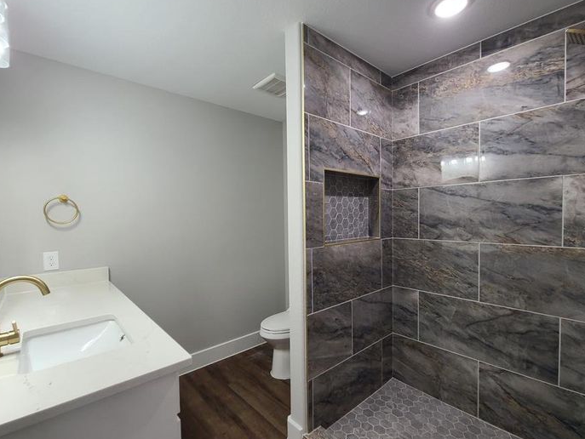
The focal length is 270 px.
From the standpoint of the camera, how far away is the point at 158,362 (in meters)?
0.88

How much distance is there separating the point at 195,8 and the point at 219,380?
2491 mm

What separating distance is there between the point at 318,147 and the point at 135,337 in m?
1.27

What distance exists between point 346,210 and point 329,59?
3.04 ft

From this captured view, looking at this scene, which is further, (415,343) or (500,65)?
(415,343)

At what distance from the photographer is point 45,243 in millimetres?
1714

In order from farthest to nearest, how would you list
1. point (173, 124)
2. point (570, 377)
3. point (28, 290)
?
1. point (173, 124)
2. point (28, 290)
3. point (570, 377)

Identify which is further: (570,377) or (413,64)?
(413,64)

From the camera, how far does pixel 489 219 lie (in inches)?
65.4

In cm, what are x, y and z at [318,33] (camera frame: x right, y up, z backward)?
(15, 106, -160)

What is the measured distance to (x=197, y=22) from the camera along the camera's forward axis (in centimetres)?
147

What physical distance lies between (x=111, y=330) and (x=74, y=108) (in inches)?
59.9

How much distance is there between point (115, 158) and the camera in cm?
199

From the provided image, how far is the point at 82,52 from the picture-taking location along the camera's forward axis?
1701 mm

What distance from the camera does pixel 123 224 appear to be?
2.02 meters

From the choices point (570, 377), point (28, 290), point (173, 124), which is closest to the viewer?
point (570, 377)

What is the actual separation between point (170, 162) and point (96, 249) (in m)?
0.86

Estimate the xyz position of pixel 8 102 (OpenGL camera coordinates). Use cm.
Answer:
(-169, 69, -162)

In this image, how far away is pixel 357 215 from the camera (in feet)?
6.52

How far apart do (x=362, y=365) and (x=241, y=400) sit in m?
0.92

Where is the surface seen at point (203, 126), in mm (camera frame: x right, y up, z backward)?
(-791, 826, -2456)

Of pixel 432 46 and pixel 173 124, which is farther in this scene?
pixel 173 124

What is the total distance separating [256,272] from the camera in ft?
9.30
